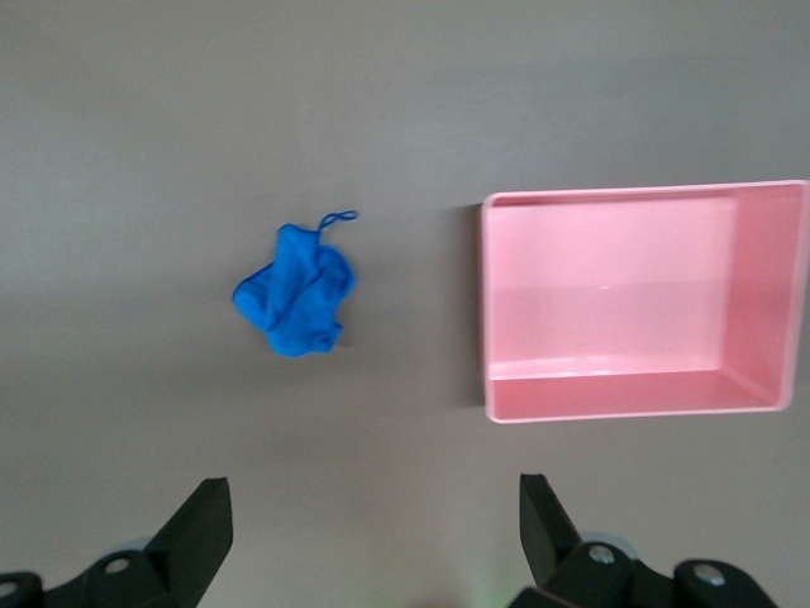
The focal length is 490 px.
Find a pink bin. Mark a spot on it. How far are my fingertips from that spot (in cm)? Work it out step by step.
Where the fingertips would meet: pixel (375, 484), depth ≈ 16.4 cm
Pink bin: pixel (637, 300), depth ≈ 58.9 cm
Forward = object depth − fingertip depth = 58.9 − 16.4 = 42.5 cm
Right of the fingertips ≈ 28.7 cm
Down from the fingertips ≈ -6.6 cm
Distance = √(forward² + right² + down²) = √(42.5² + 28.7² + (-6.6)²) = 51.7 cm
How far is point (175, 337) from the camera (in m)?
0.608
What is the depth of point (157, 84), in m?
0.543
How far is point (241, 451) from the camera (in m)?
0.640
